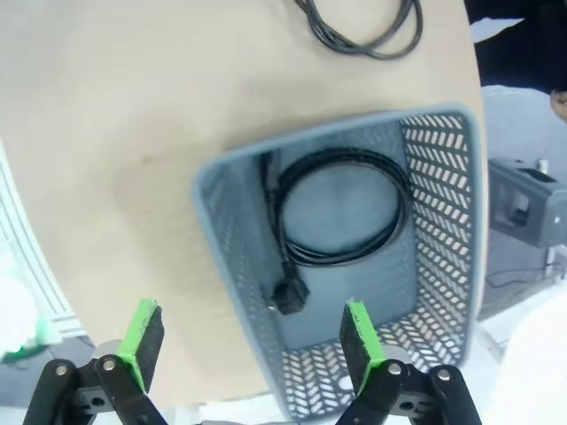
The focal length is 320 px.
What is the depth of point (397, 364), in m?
0.101
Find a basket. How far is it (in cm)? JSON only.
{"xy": [420, 288], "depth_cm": 40.3}
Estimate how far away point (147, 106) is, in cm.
29.8
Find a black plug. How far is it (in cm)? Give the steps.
Pixel: (290, 296)
Opposite edges: (276, 285), (307, 295)
Size in the image = √((307 - 276)² + (295 - 285)²) = 33 px
Real size ≈ 3.9 cm
Distance = focal length · real size / size in the image = 320 · 3.9 / 33 = 37.8 cm
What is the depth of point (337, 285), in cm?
39.4
